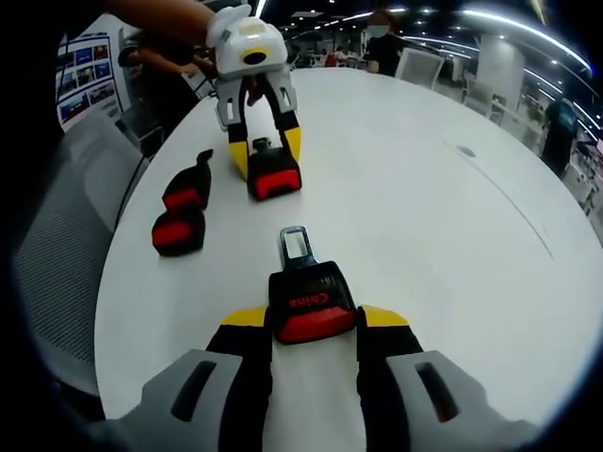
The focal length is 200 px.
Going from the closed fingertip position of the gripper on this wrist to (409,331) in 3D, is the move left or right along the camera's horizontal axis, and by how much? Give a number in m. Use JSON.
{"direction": "right", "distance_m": 0.042}

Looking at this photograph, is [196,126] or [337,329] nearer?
[337,329]

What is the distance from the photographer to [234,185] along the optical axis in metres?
0.225

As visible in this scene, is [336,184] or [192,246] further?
[336,184]

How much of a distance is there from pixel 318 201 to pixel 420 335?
154 mm

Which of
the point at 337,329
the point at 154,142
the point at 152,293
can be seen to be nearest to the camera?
the point at 337,329

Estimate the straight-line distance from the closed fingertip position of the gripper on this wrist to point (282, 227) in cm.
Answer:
8.3

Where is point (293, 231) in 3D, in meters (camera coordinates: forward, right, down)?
(0.168, -0.012, 0.006)

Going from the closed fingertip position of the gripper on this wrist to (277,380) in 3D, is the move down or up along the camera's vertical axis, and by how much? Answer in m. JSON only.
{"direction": "down", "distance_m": 0.035}

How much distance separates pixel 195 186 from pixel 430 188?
0.271 metres

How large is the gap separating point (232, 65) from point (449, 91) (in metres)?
4.905

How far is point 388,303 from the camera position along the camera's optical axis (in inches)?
4.99

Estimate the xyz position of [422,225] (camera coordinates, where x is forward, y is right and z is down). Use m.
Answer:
(0.174, 0.113, 0.002)

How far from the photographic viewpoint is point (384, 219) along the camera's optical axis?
181 mm

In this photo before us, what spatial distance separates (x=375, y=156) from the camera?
0.261 m

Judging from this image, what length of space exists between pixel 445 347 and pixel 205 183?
0.895 feet

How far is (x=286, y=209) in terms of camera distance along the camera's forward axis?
19.4cm

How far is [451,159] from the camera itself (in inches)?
10.63

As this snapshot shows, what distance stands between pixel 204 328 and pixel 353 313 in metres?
0.104

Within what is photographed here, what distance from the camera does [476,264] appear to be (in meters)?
0.139

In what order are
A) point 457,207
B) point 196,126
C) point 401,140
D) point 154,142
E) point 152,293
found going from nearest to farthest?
point 152,293
point 457,207
point 401,140
point 196,126
point 154,142

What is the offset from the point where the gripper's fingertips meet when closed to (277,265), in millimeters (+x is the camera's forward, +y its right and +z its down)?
(27, -27, -30)

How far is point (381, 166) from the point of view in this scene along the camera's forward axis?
0.802 feet

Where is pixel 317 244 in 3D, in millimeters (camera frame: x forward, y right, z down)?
(164, 9, 17)

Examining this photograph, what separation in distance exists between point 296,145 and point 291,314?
186 millimetres

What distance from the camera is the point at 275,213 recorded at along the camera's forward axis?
191 mm

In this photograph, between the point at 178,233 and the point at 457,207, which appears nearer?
the point at 178,233
